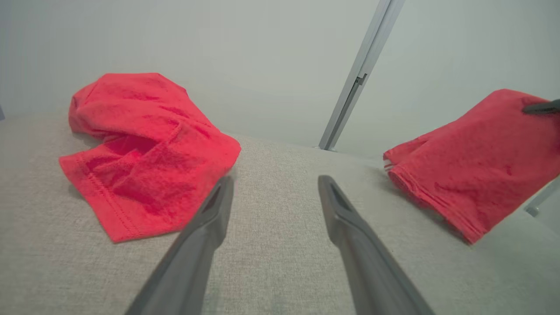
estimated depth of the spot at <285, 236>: 8.0 in
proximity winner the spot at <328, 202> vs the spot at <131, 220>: the spot at <328, 202>
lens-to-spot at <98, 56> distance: 20.3 in
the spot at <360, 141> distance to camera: 30.7 in
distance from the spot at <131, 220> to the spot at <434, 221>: 14.2 in
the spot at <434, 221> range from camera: 11.7 in
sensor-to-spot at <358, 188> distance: 12.5 in
